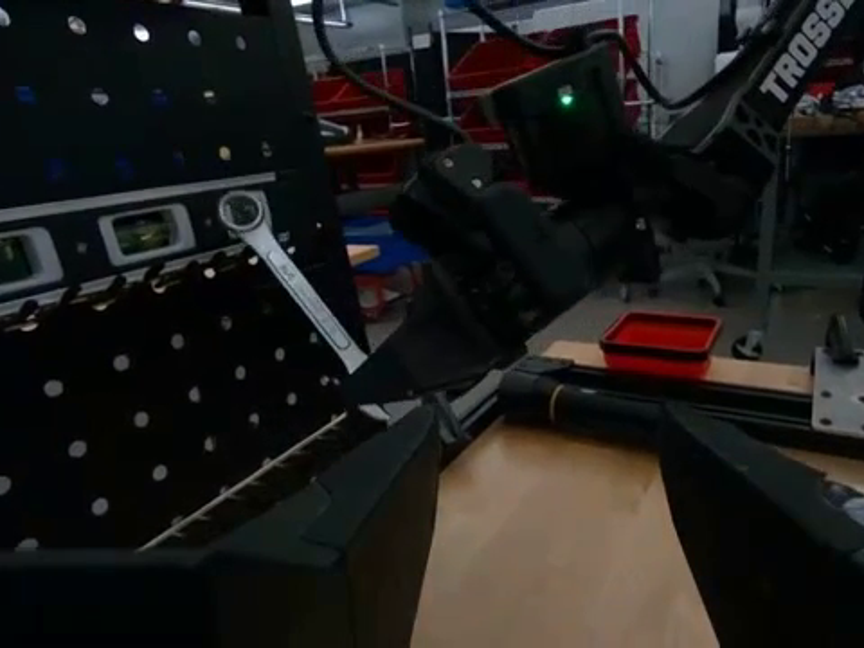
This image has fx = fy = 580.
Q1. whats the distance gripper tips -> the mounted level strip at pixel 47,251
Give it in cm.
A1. 25.0

